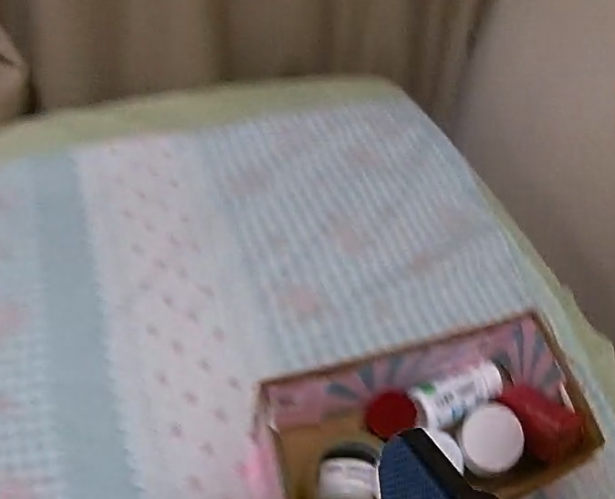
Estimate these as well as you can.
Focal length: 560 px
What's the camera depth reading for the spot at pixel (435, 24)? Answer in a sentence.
From the lens, the spot at pixel (435, 24) is about 39.2 in away.
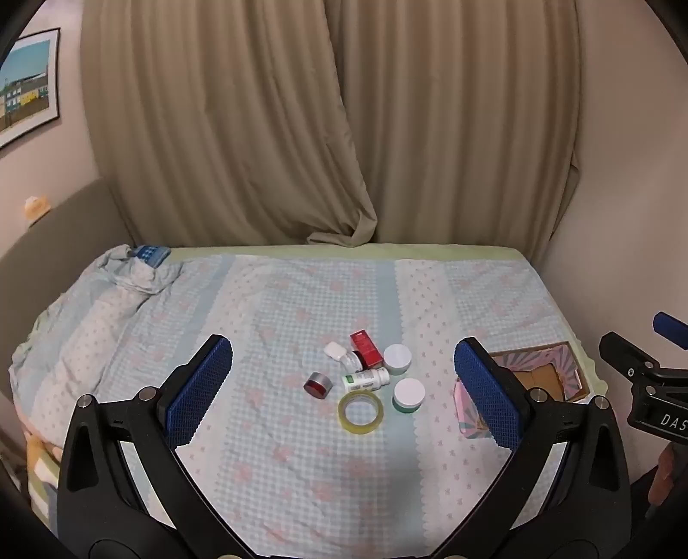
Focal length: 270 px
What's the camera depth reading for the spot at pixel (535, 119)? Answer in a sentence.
From the lens, the spot at pixel (535, 119) is about 26.5 in away.
